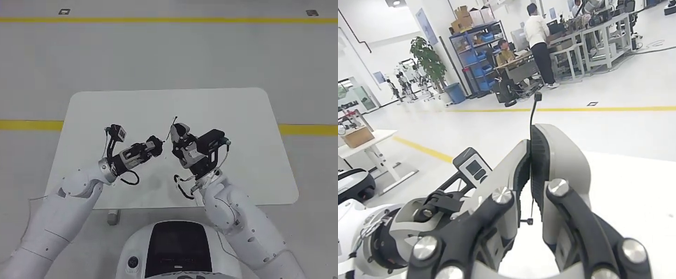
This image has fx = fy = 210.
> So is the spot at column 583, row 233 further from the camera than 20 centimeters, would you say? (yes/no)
no
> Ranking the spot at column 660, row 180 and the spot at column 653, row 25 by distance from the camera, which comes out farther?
spot at column 653, row 25
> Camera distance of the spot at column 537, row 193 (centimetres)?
11.2
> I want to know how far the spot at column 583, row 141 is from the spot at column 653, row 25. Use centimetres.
477.0
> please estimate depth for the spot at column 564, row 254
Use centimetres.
7.9
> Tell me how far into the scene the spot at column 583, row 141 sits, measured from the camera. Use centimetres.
205.9
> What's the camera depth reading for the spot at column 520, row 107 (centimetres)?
368.5
